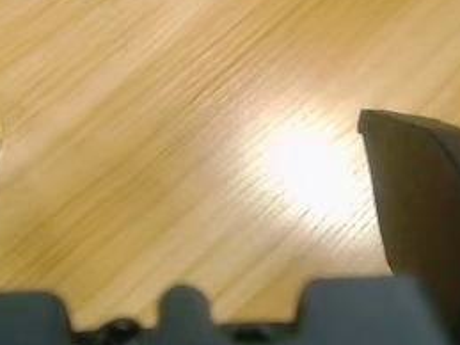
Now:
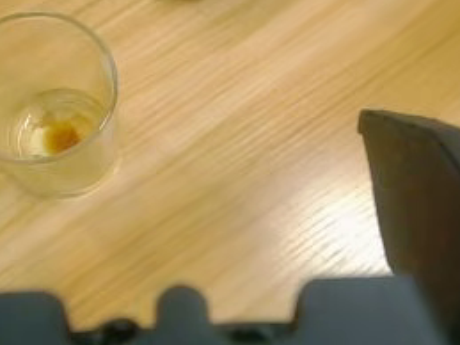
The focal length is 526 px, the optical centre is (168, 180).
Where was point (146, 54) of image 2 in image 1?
[22, 13]
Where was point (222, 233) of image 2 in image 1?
[130, 212]
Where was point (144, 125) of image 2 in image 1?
[29, 98]
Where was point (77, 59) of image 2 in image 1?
out of view
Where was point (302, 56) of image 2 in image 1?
[203, 0]
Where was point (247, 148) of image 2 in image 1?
[150, 113]
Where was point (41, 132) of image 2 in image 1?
out of view
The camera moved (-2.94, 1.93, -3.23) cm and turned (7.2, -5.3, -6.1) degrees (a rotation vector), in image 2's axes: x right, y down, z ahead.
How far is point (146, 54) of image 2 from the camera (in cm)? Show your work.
In image 1: (22, 13)
Lens distortion: small
Corrected for the turn = (22, 13) rotated by (-7.2, 5.3, 6.1) degrees = (91, 75)
Parallax in x = 91 − 146 = -55 px
Pixels from centre = 91 − 168 = -77 px
Depth = (focal length × move right − pixels from centre × move ahead) ÷ parallax = (526 × (-2.94) − (-77) × (-3.23)) ÷ (-55) = (-1546.44 − 248.71) ÷ (-55) = -1795.15 ÷ (-55) = 32.6 cm
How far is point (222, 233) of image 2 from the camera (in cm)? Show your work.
In image 1: (130, 212)
Lens distortion: small
Corrected for the turn = (130, 212) rotated by (-7.2, 5.3, 6.1) degrees = (172, 277)
Parallax in x = 172 − 222 = -50 px
Pixels from centre = 172 − 168 = 4 px
Depth = (focal length × move right − pixels from centre × move ahead) ÷ parallax = (526 × (-2.94) − 4 × (-3.23)) ÷ (-50) = (-1546.44 − (-12.92)) ÷ (-50) = -1533.52 ÷ (-50) = 30.7 cm
